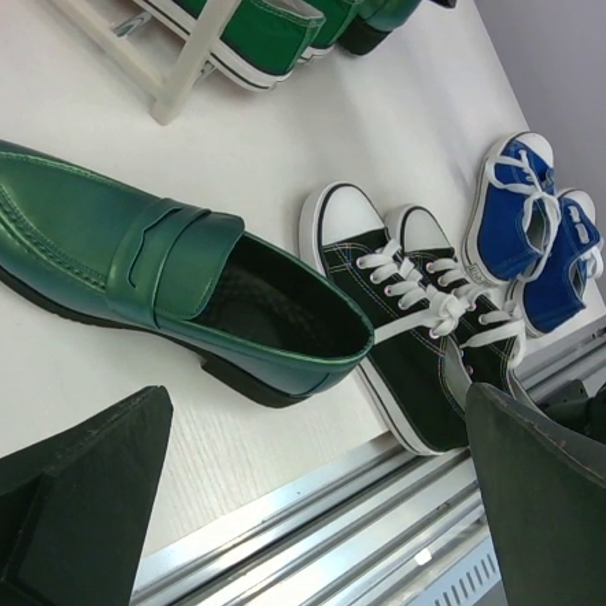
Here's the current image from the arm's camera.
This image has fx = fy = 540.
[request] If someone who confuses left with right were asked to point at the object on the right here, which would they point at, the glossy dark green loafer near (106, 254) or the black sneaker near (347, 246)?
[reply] the glossy dark green loafer
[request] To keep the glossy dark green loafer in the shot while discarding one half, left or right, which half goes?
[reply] right
